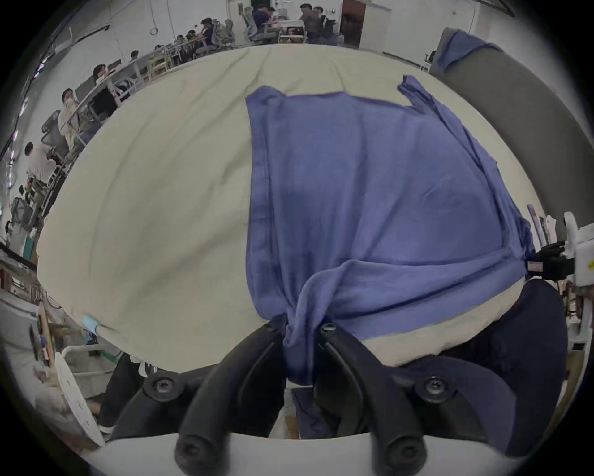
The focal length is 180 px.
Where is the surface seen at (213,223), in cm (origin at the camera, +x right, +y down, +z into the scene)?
(-7.9, -1.4, 15.5)

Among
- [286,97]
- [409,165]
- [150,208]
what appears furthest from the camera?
[286,97]

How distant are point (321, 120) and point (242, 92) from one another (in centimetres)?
19.3

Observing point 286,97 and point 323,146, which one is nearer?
point 323,146

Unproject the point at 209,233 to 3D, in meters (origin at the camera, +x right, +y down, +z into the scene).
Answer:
(-0.082, -0.004, 0.152)

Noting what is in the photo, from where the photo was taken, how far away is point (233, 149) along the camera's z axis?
19.2cm

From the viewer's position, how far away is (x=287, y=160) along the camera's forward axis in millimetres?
191

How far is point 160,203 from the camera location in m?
0.17

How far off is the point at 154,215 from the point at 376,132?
1.049 ft

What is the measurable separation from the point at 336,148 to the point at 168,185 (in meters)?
0.22

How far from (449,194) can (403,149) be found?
0.322 ft

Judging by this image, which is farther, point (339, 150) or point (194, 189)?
point (339, 150)

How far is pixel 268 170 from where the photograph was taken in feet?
0.60

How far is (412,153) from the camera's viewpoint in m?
0.21

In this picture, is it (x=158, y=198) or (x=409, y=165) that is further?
(x=409, y=165)

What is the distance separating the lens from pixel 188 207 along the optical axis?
0.16m

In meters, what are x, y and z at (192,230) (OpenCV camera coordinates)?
(-0.103, -0.008, 0.154)

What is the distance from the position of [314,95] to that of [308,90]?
0.03 metres

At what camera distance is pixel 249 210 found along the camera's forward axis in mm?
168

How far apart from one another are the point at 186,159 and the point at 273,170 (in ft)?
0.41

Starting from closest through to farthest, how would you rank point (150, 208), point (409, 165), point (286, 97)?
point (150, 208) → point (409, 165) → point (286, 97)

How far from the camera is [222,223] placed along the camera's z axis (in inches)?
6.13

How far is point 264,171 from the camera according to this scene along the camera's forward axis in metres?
0.18
